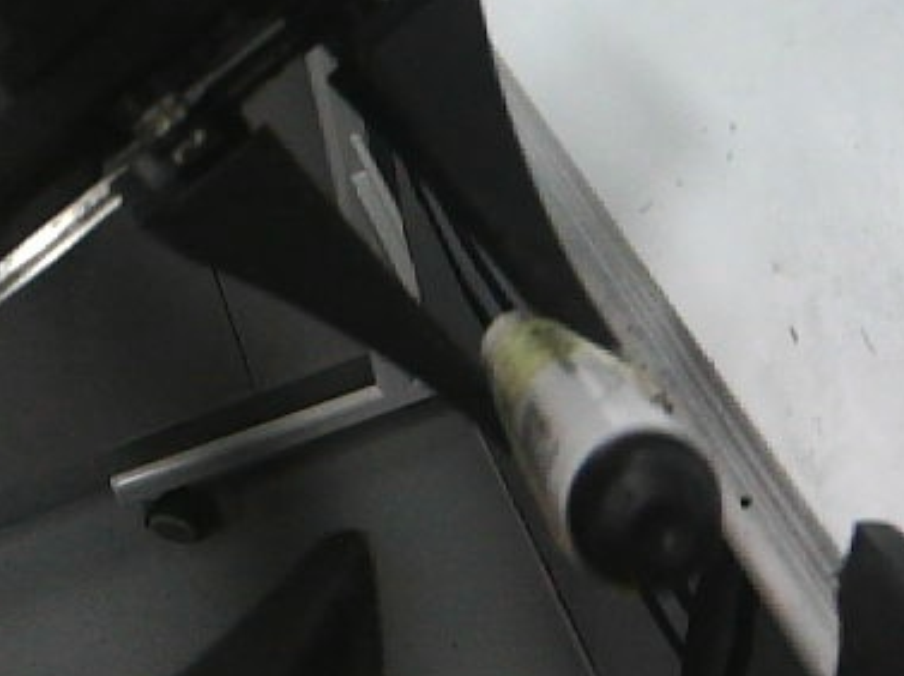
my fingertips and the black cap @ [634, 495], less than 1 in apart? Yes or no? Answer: yes
